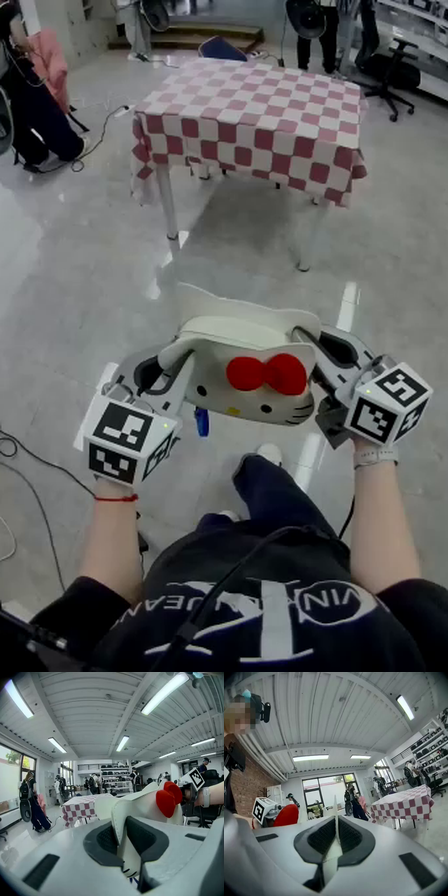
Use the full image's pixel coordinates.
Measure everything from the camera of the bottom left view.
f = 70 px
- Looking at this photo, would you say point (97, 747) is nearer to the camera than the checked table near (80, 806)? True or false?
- false
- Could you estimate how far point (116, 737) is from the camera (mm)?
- 2371mm
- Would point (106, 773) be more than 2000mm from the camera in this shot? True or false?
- true
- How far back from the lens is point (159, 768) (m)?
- 5.295m
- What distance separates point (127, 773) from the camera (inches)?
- 174.4in
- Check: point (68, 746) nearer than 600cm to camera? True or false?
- true
